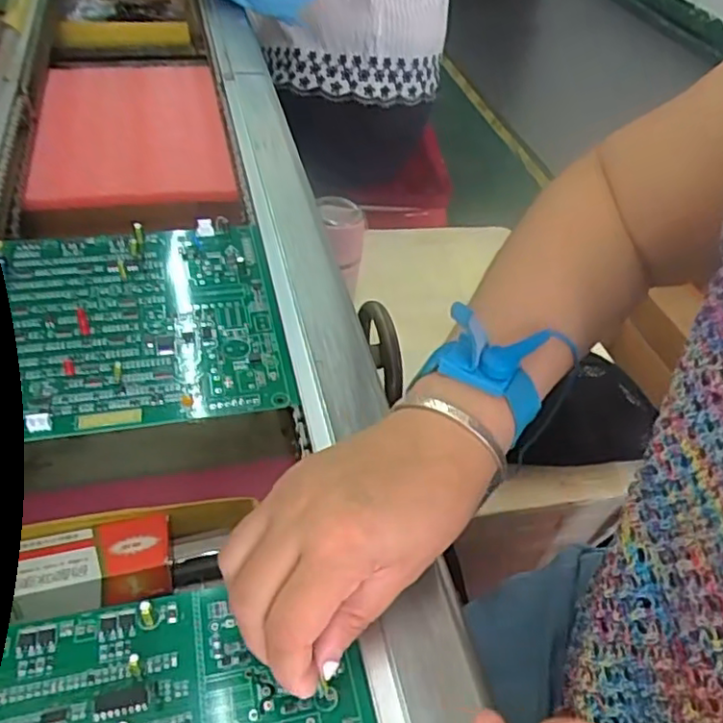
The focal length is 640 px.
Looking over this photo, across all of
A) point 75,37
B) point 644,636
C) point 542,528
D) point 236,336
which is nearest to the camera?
point 644,636

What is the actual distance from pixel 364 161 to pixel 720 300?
85.2cm

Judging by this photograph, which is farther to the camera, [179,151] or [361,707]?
[179,151]

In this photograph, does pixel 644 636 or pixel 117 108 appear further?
pixel 117 108

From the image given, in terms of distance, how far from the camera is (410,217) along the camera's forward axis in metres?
1.097

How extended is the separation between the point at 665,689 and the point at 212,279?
34.1cm

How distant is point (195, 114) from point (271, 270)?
13.05 inches

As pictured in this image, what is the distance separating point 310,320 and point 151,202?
0.281 metres

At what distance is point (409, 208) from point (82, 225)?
0.605 meters

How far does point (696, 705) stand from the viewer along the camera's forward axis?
232 mm

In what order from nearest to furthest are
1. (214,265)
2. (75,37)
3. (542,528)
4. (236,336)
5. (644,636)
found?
(644,636) < (236,336) < (214,265) < (542,528) < (75,37)

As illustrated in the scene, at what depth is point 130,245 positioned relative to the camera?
445mm

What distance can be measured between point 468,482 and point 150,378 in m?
0.203

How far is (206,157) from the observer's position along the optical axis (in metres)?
0.621

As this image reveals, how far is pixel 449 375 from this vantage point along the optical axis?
28.5cm

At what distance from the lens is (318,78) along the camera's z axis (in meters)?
0.956

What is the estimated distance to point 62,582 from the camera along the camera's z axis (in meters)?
0.336

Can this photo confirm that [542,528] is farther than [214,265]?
Yes

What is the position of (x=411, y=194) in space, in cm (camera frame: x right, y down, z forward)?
(8.4, -27.9, 107.9)

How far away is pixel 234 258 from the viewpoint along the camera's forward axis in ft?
1.486

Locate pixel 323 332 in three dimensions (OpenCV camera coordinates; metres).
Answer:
(-0.023, -0.018, 0.393)

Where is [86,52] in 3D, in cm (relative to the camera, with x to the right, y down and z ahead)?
(-37.1, -41.6, 86.7)

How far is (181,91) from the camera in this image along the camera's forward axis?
28.58 inches
